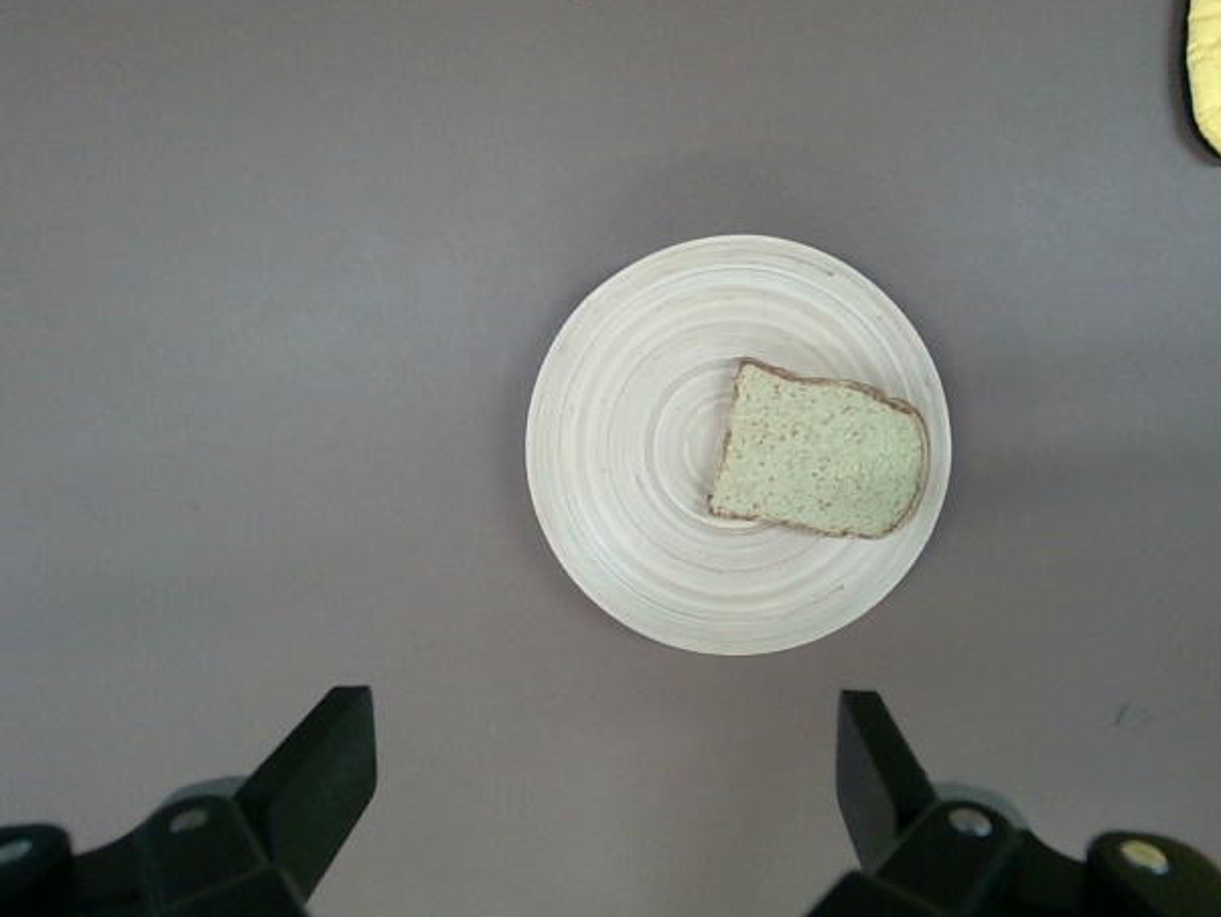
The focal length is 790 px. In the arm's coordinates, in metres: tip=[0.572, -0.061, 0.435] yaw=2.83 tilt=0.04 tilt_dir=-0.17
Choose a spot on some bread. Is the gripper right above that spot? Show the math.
Bread: at (822, 455)
Spot straight below the gripper: (663, 467)
Gap right in the picture ≈ 0.116 m
Gap up in the picture ≈ 0.010 m
Picture right, in the arm's axes = (cos(yaw), sin(yaw)) = (cos(2.83), sin(2.83)) = (-0.952, 0.307)
Picture up, in the arm's axes = (-sin(yaw), cos(yaw)) = (-0.307, -0.952)
Move = gap right × picture right + gap up × picture up = 0.116 × (-0.952, 0.307) + 0.010 × (-0.307, -0.952) = (-0.114, 0.026) m
Target = tip + move = (0.572, -0.061) + (-0.114, 0.026) = (0.458, -0.035) m
Length of the move = √((-0.114)² + 0.026²) = 0.117 m
Lined up (within 0.02 m)? 0.117 ≥ 0.02, so no
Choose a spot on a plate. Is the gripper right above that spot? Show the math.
Plate: at (641, 364)
Spot straight below the gripper: (663, 467)
Gap right in the picture ≈ -0.014 m
Gap up in the picture ≈ 0.079 m
Picture right, in the arm's axes = (cos(yaw), sin(yaw)) = (cos(2.83), sin(2.83)) = (-0.952, 0.307)
Picture up, in the arm's axes = (-sin(yaw), cos(yaw)) = (-0.307, -0.952)
Move = gap right × picture right + gap up × picture up = -0.014 × (-0.952, 0.307) + 0.079 × (-0.307, -0.952) = (-0.011, -0.080) m
Target = tip + move = (0.572, -0.061) + (-0.011, -0.080) = (0.561, -0.141) m
Length of the move = √((-0.011)² + (-0.080)²) = 0.081 m
Lined up (within 0.02 m)? 0.081 ≥ 0.02, so no
